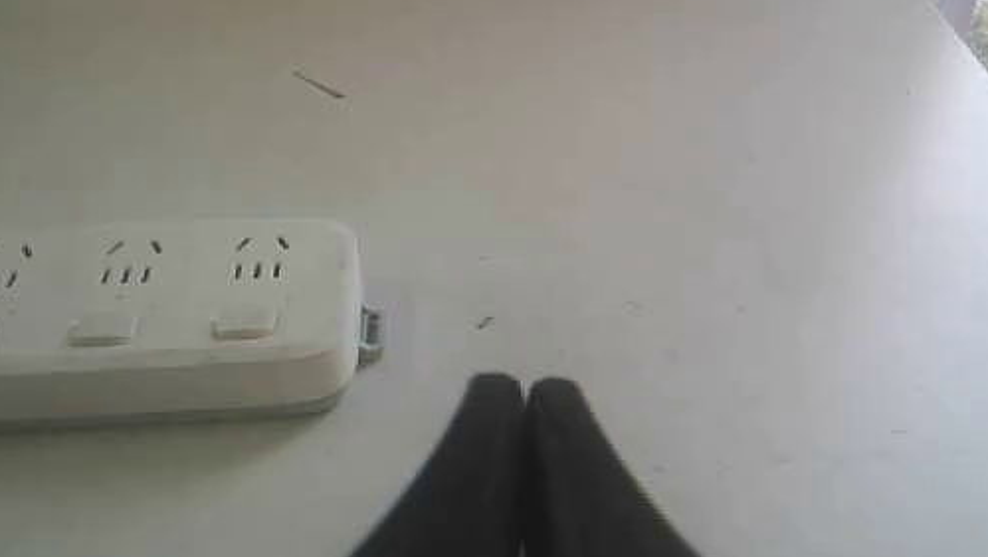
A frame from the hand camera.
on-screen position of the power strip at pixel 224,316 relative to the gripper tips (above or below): above
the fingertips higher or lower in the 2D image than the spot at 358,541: higher
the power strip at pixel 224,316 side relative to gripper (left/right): left
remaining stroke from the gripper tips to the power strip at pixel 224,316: 15.7 cm
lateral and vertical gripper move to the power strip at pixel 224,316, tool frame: left: 8.6 cm, down: 6.8 cm
